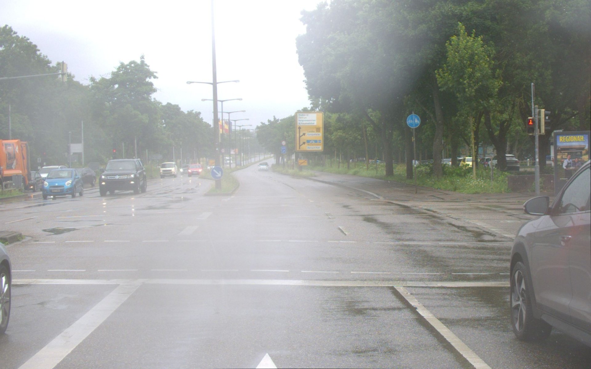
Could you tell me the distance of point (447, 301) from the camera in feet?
39.3

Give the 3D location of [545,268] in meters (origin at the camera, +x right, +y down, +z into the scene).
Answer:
(2.00, 0.69, 8.37)

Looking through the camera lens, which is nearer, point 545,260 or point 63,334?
point 545,260

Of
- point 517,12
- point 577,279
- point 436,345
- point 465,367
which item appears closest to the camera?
point 577,279

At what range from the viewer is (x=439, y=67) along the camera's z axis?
171 feet

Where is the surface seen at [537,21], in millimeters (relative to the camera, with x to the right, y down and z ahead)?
(11633, -7507, 50182)

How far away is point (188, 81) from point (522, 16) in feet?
54.5

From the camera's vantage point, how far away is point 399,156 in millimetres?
74763

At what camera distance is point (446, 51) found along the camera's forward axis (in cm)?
5133

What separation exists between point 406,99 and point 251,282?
52.1m

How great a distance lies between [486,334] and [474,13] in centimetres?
4310

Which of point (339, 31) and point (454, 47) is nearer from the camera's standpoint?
point (454, 47)

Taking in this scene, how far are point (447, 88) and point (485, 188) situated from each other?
11.9 m

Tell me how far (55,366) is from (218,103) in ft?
130

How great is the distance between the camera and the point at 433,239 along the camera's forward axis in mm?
20601

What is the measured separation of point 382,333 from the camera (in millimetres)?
9520

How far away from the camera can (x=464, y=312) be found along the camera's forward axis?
1115 cm

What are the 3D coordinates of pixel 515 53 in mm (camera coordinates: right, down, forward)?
(11391, -6496, 54188)

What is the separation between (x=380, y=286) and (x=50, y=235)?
10.4 meters

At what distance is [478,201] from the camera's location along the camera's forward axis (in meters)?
38.9

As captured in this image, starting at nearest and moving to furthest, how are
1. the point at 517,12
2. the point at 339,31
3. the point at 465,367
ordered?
the point at 465,367 < the point at 517,12 < the point at 339,31

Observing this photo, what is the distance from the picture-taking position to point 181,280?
13.8 metres

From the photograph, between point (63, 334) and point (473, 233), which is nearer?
point (63, 334)
